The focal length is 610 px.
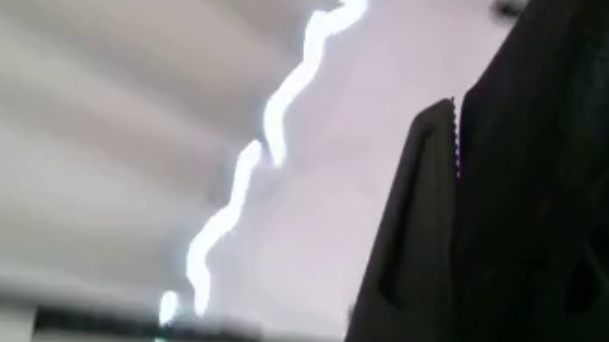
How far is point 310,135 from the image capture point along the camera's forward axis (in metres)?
1.471

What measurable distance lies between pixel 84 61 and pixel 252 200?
50.7 cm

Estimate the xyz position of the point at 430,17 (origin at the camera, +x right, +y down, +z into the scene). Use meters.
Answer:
(0.293, -0.358, 1.362)

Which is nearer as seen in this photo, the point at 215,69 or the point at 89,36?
the point at 89,36

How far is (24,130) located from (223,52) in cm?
42.9

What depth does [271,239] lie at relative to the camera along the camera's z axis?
4.747 ft

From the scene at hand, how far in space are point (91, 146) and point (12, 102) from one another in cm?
17.6

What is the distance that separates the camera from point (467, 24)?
4.244 ft

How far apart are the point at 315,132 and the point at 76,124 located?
509mm

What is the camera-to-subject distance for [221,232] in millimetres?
1552

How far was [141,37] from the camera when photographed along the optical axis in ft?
4.170

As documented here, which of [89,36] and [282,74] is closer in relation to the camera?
[89,36]

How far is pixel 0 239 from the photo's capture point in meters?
1.231

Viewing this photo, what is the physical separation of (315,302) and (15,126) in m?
0.662

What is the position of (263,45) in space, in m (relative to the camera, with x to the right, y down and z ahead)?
(-0.091, -0.301, 1.461)

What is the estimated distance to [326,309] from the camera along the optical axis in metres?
1.290

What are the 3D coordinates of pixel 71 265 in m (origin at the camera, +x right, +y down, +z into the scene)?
(-0.465, 0.190, 1.338)

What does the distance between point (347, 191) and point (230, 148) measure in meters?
0.326

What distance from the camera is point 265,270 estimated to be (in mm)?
1427

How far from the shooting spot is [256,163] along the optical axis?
1.548 meters
